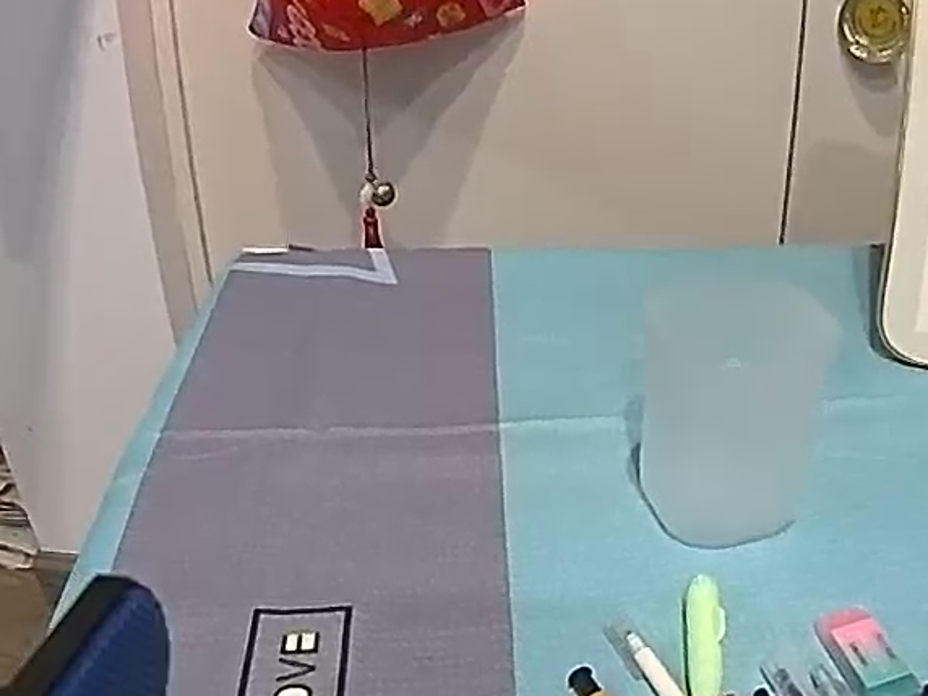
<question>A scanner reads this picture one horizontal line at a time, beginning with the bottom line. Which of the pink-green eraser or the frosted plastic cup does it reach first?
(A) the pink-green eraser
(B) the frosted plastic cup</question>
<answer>(A)</answer>
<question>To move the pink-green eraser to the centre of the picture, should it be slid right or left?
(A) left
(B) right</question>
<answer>(A)</answer>
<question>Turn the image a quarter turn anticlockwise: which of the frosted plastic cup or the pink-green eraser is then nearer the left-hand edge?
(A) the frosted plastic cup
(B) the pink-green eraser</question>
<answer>(A)</answer>
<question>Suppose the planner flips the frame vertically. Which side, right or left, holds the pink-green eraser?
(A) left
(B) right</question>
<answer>(B)</answer>
